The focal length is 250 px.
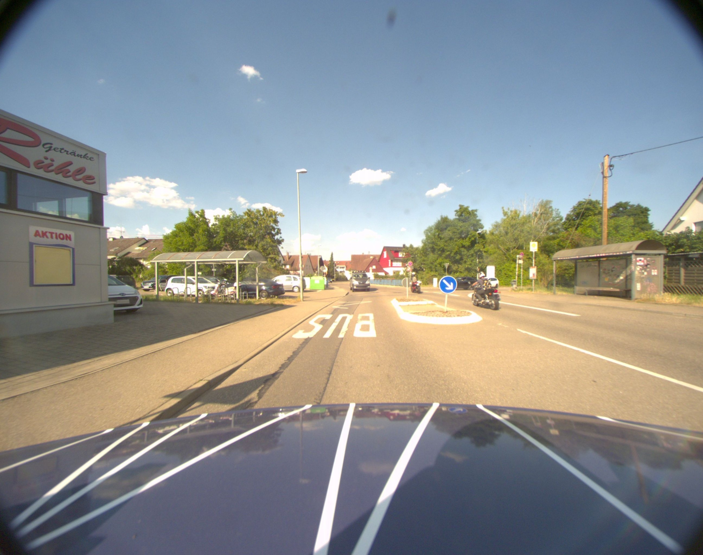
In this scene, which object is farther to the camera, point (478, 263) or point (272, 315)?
point (478, 263)

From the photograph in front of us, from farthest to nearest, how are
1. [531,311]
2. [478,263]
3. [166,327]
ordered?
[478,263]
[531,311]
[166,327]

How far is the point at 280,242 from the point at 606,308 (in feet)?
119

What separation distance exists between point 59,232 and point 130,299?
3337 millimetres

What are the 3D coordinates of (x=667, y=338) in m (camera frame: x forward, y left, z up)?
(6.02, -7.66, -1.41)

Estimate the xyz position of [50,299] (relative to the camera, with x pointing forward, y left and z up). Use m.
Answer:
(5.76, 7.04, -0.45)

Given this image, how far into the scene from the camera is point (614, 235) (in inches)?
864

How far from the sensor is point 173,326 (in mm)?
7630

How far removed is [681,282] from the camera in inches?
511

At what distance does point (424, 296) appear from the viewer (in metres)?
19.3

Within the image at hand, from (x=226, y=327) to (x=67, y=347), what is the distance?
138 inches

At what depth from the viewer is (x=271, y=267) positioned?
35.7 metres

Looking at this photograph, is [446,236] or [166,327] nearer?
[166,327]

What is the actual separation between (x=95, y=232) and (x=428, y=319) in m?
9.86

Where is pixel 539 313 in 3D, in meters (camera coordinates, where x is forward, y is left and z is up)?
(9.99, -7.53, -1.34)

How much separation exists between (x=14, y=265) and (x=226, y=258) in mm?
8373

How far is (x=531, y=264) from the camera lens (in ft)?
55.8

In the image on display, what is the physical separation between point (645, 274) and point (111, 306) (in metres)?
21.1

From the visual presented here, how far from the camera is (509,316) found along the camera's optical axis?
30.0 ft

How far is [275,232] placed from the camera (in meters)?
37.7

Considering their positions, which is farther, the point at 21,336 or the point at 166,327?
the point at 166,327

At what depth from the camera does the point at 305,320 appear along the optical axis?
9.54 meters

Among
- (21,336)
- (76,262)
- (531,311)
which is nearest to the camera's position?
(21,336)
